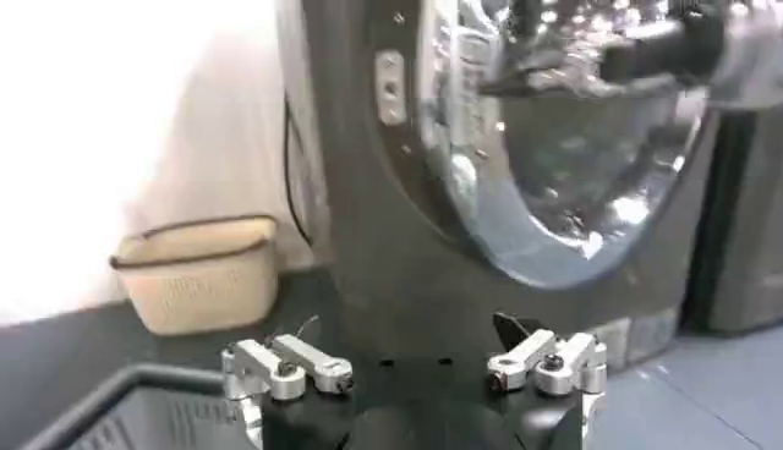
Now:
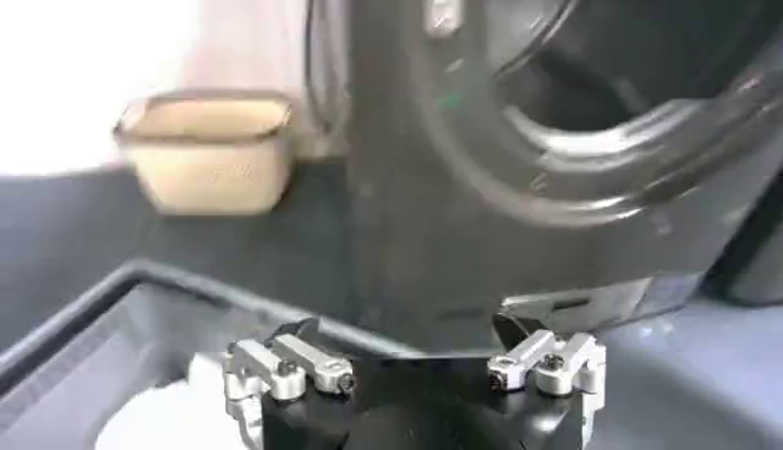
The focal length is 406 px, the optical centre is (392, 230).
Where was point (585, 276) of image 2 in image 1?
[566, 324]
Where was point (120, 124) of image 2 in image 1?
[115, 255]
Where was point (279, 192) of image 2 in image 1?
[269, 304]
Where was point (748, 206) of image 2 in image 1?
[689, 239]
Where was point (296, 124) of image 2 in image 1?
[282, 239]
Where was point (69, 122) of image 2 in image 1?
[65, 266]
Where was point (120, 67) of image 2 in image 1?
[117, 210]
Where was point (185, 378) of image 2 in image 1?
out of view
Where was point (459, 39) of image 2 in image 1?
[406, 127]
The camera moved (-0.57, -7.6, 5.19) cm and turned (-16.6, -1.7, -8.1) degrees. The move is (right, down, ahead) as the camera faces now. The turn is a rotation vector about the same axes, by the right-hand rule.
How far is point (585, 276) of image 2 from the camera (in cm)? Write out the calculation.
Match in image 1: (566, 324)
Lens distortion: small
Corrected for the turn = (566, 324) rotated by (16.6, 1.7, 8.1) degrees = (568, 229)
Shift in y = 229 − 276 = -47 px
Pixels from centre = 229 − 230 = -1 px
Depth = (focal length × move down − pixels from centre × move ahead) ÷ shift = (406 × (-7.6) − (-1) × 5.19) ÷ (-47) = (-3085.6 − (-5.19)) ÷ (-47) = -3080.41 ÷ (-47) = 65.5 cm
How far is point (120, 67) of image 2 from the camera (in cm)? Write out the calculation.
Match in image 1: (117, 210)
Lens distortion: small
Corrected for the turn = (117, 210) rotated by (16.6, 1.7, 8.1) degrees = (129, 48)
Shift in y = 48 − 67 = -19 px
Pixels from centre = 48 − 230 = -182 px
Depth = (focal length × move down − pixels from centre × move ahead) ÷ shift = (406 × (-7.6) − (-182) × 5.19) ÷ (-19) = (-3085.6 − (-944.58)) ÷ (-19) = -2141.02 ÷ (-19) = 112.7 cm
